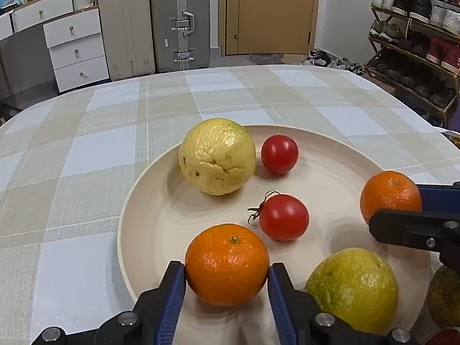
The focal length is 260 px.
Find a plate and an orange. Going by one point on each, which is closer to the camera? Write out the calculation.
Plate: at (165, 211), depth ≈ 20.0 cm
Orange: at (227, 257), depth ≈ 12.0 cm
Depths: 12.0 < 20.0
Answer: orange
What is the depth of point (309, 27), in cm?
215.8
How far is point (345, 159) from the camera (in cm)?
23.4
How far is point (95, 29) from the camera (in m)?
1.319
